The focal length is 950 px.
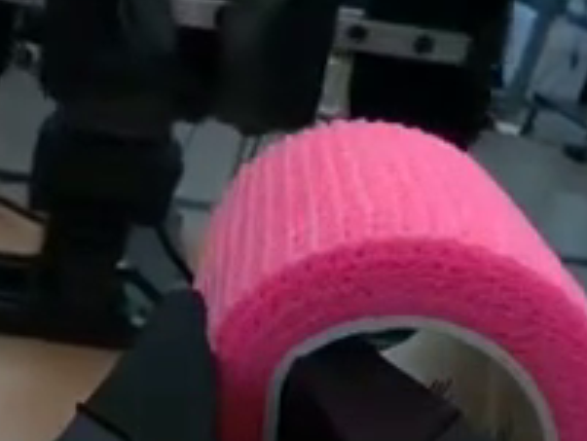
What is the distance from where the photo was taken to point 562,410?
9.6 cm

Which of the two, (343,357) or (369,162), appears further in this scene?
(369,162)

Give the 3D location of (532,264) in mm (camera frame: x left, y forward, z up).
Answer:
(-22, 95, -4)

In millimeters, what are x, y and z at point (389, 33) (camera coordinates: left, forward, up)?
(-28, 297, 57)

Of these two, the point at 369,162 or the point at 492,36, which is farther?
the point at 492,36

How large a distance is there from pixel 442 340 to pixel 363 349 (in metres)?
0.010

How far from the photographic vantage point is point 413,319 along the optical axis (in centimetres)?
9.3

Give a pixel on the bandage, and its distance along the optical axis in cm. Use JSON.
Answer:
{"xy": [419, 346], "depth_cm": 9.9}

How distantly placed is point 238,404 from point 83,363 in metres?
0.509

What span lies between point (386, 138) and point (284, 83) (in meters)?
0.149

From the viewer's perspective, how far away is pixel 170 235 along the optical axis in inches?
26.80

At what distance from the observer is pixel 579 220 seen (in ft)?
12.020

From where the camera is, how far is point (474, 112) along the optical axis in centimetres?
31.2

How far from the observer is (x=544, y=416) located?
0.313 ft

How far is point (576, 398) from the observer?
0.314 ft

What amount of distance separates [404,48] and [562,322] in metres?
0.216

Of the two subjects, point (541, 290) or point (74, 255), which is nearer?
point (541, 290)

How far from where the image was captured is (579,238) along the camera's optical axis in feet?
11.484
